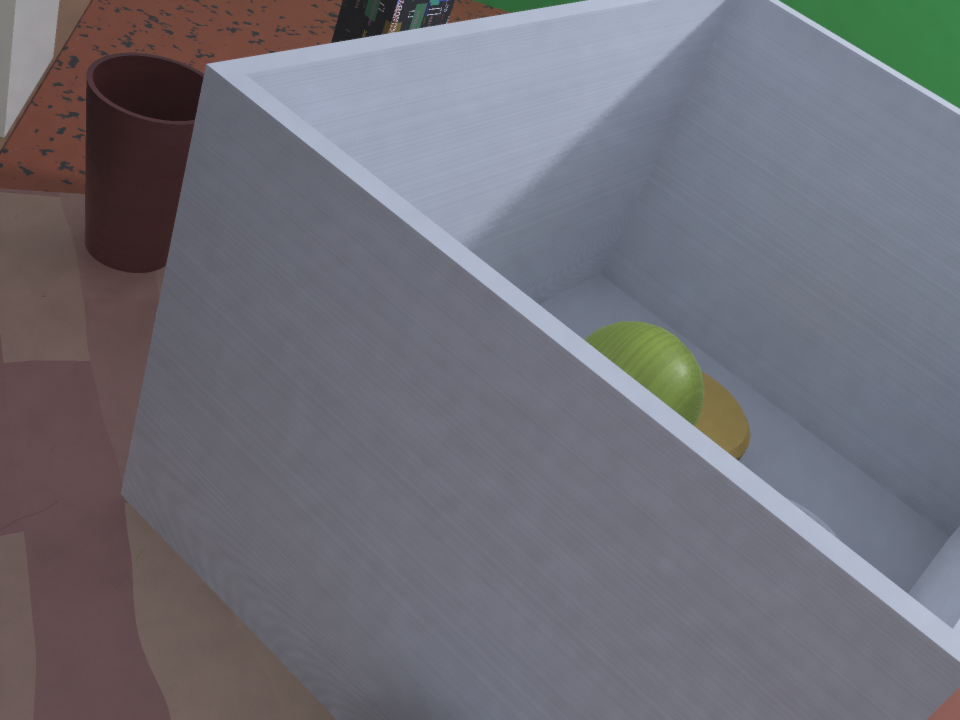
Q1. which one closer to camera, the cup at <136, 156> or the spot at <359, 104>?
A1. the spot at <359, 104>

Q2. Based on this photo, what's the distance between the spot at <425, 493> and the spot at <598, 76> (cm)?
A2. about 29.8 centimeters

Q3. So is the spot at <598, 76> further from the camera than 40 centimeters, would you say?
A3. yes

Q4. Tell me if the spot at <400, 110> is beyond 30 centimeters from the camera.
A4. yes

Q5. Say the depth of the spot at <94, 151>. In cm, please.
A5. about 59.5 centimeters

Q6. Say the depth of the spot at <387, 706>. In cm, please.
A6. about 44.6 centimeters

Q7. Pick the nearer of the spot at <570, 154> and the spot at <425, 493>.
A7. the spot at <425, 493>

